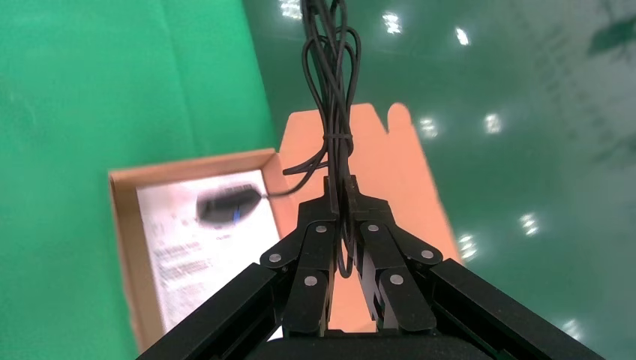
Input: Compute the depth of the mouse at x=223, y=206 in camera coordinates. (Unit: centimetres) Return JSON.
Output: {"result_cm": 37.5}
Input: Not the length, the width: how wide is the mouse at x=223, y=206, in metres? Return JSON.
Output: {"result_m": 0.042}
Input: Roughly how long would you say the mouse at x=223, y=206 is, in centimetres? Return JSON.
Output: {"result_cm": 7.4}
